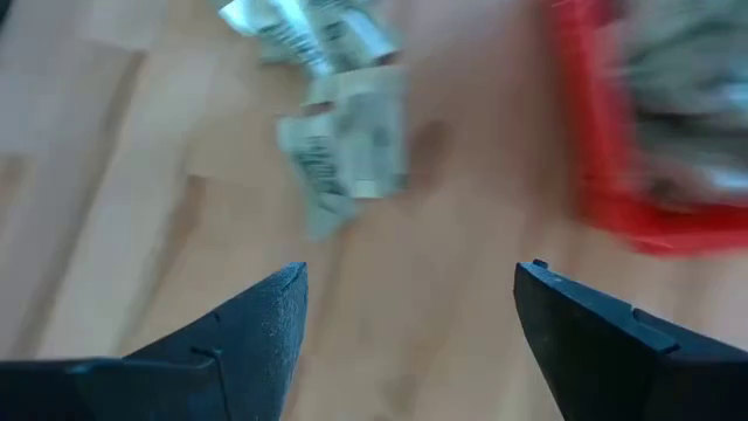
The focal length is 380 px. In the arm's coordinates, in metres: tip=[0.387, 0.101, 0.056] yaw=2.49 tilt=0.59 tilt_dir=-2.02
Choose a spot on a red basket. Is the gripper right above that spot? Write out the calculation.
Red basket: pixel (673, 239)
Going straight down, the gripper lands at: (420, 282)
Gap right in the picture ~ 0.087 m
Gap up in the picture ~ 0.014 m
Picture right, in the arm's axes = (cos(yaw), sin(yaw)) = (cos(2.49), sin(2.49)) = (-0.795, 0.606)
Picture up, in the arm's axes = (-sin(yaw), cos(yaw)) = (-0.606, -0.795)
Move = gap right * picture right + gap up * picture up = 0.087 * (-0.795, 0.606) + 0.014 * (-0.606, -0.795) = (-0.078, 0.042) m
New position = tip + move = (0.387, 0.101) + (-0.078, 0.042) = (0.309, 0.143) m
Length of the move = sqrt((-0.078)**2 + 0.042**2) = 0.089 m
Lined up (within 0.02 m)? 0.089 >= 0.02, so no
